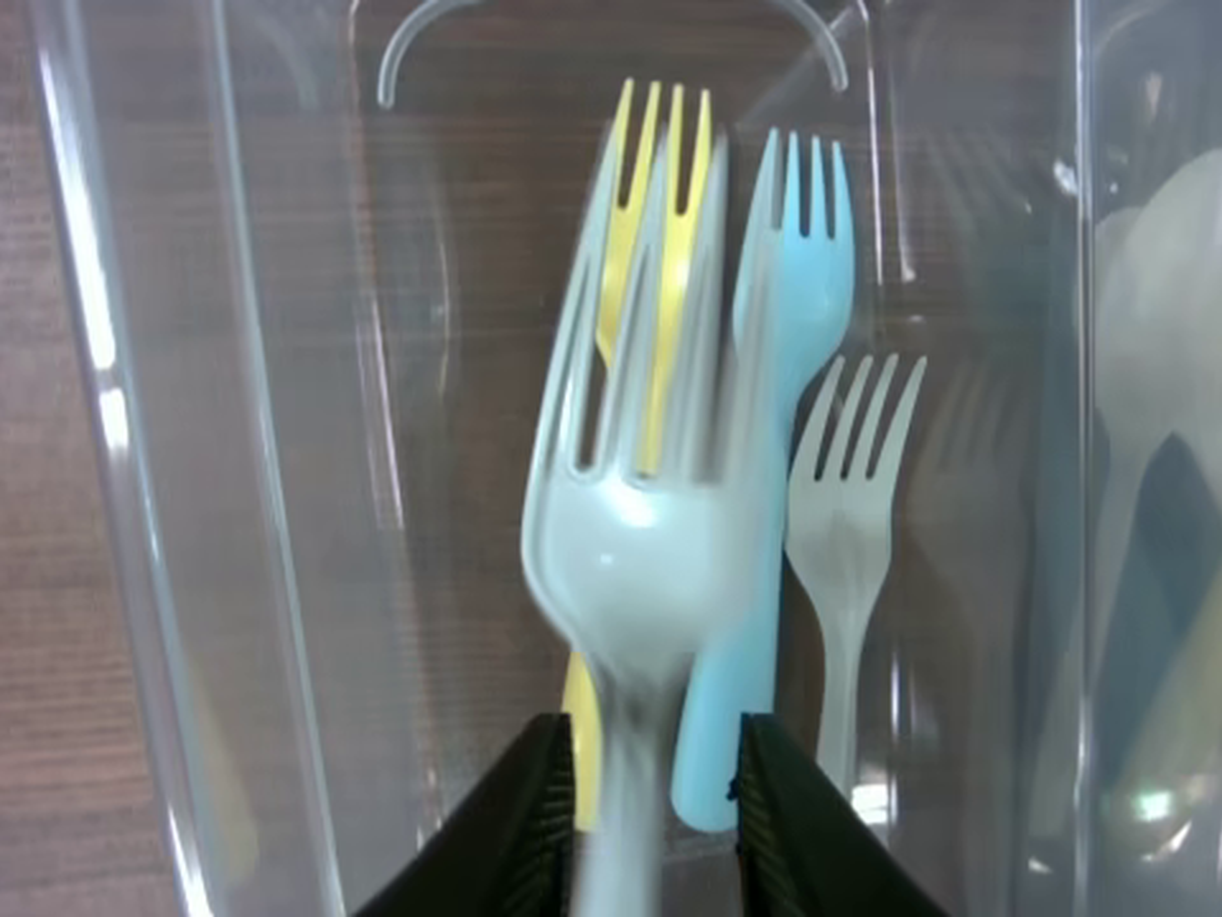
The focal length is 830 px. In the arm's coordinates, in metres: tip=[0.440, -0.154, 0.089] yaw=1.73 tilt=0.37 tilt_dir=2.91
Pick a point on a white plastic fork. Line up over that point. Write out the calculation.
White plastic fork: pixel (841, 495)
Spot straight below the gripper: (598, 562)
Error right in the picture ≈ 0.057 m
Error up in the picture ≈ 0.015 m
Picture right, in the arm's axes = (cos(yaw), sin(yaw)) = (cos(1.73), sin(1.73)) = (-0.159, 0.987)
Picture up, in the arm's axes = (-sin(yaw), cos(yaw)) = (-0.987, -0.159)
Move = error right * picture right + error up * picture up = 0.057 * (-0.159, 0.987) + 0.015 * (-0.987, -0.159) = (-0.024, 0.054) m
Target = tip + move = (0.440, -0.154) + (-0.024, 0.054) = (0.416, -0.100) m
Distance to move = sqrt((-0.024)^2 + 0.054^2) = 0.059 m
Lined up before the move (within 0.02 m)? 0.059 >= 0.02, so no
